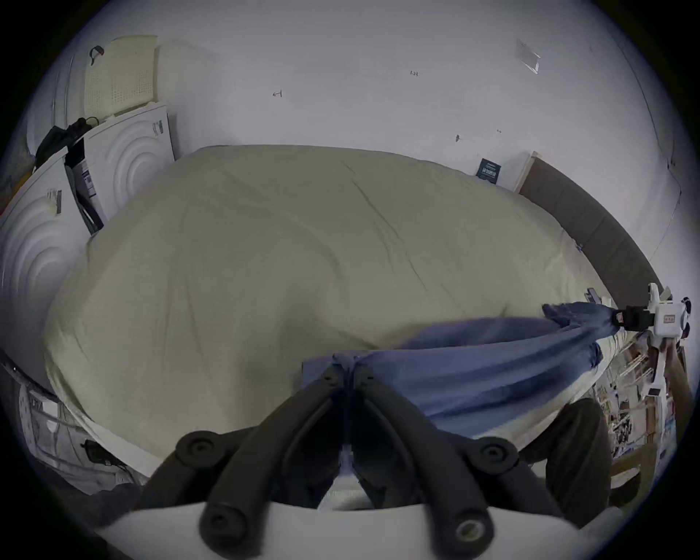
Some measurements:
Depth of point x=212, y=426 from the viewer?
Answer:
14.5 cm
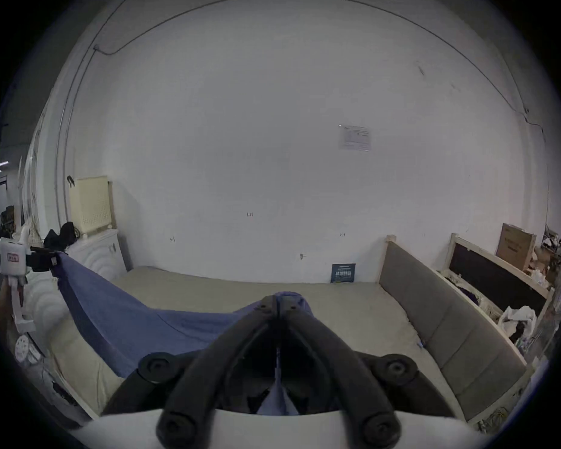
Depth of point x=379, y=313 from the viewer?
Answer:
74.4 cm
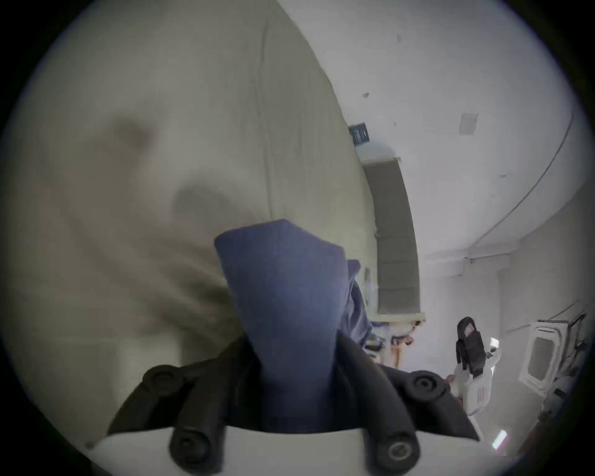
Depth of point x=382, y=132 from the viewer?
Answer:
103.5 cm
